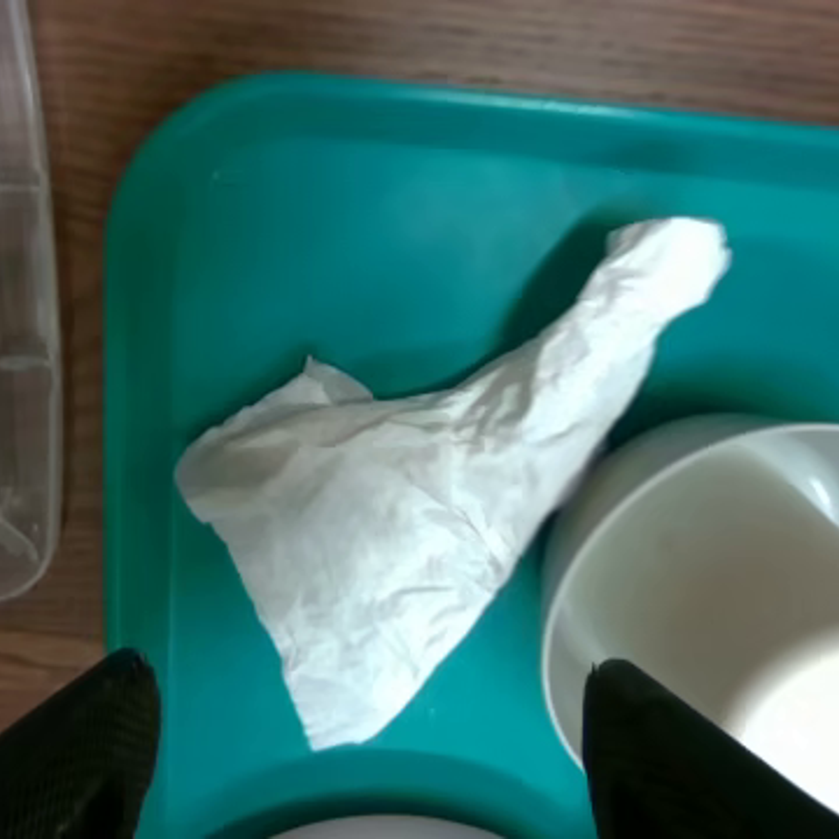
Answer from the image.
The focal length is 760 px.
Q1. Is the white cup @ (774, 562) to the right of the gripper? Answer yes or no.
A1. Yes.

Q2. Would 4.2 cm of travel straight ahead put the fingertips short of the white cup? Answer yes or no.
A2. Yes.

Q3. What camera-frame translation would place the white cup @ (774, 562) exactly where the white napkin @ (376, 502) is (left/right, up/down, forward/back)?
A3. Left: 9.0 cm, up: 1.0 cm, forward: 4.1 cm.

